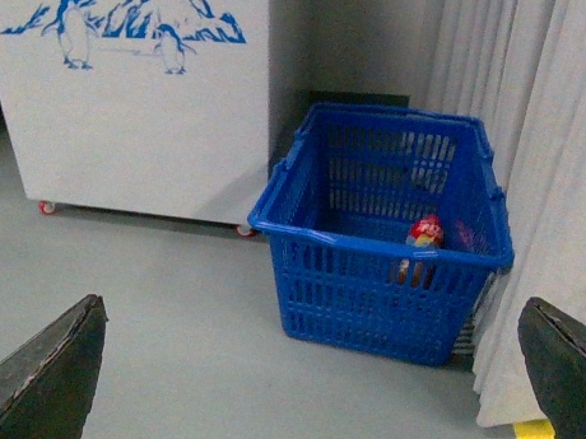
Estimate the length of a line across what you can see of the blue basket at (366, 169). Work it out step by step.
Actual span ≈ 32.4 cm
Opposite edges: (252, 212), (513, 250)
Span in pixels = √((513 - 252)² + (250 - 212)²) = 264 px
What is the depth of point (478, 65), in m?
0.866
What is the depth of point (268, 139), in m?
0.870
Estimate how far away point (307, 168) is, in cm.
88.7
